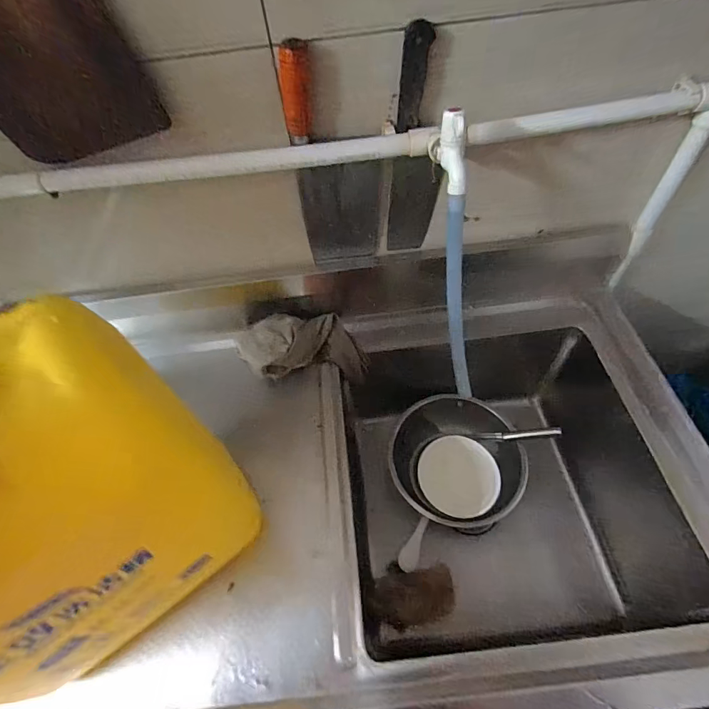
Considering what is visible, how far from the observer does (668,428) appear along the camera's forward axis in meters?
0.619

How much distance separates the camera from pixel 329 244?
0.679 metres

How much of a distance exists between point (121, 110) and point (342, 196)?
0.296 meters

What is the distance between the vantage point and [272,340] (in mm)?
681

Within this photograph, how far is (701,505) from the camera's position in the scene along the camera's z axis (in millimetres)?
554

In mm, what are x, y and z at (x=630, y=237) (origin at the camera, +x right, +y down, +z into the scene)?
(484, -204, 702)

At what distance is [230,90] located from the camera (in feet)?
1.668

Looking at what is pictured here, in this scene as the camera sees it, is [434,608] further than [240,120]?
Yes

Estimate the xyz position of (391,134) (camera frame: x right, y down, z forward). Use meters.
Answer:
(0.047, -0.284, 0.517)

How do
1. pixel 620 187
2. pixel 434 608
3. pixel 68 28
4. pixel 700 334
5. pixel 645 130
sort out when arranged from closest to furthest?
1. pixel 68 28
2. pixel 645 130
3. pixel 620 187
4. pixel 434 608
5. pixel 700 334

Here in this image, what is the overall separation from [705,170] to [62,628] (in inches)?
61.25

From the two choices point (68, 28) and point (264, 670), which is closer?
point (68, 28)

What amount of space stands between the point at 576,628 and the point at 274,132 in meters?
0.961

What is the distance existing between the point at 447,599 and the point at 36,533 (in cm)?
67.9

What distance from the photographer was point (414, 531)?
81.8 cm

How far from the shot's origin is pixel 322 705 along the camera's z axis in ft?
1.534

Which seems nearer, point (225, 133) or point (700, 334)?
point (225, 133)

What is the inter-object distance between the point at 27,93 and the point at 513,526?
1004mm

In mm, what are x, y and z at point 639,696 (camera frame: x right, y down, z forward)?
(319, 383, 449)

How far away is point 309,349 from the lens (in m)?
0.722

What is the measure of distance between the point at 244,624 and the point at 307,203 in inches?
23.25

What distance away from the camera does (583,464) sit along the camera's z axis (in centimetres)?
81.6

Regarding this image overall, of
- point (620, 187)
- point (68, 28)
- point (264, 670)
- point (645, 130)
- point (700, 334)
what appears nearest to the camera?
point (68, 28)
